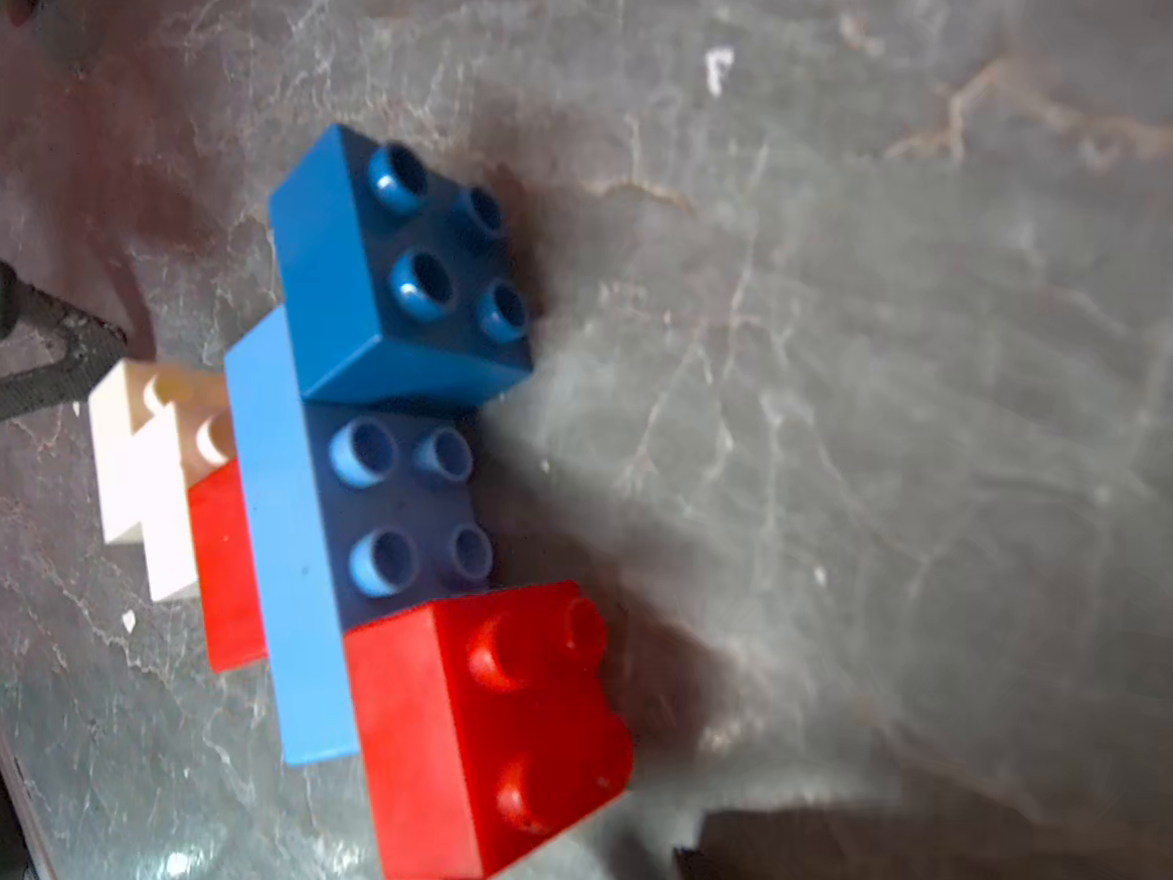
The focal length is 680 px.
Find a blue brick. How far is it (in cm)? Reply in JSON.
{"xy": [401, 351], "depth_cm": 9.4}
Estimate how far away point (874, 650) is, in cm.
8.2
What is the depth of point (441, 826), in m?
0.082
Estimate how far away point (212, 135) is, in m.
0.180
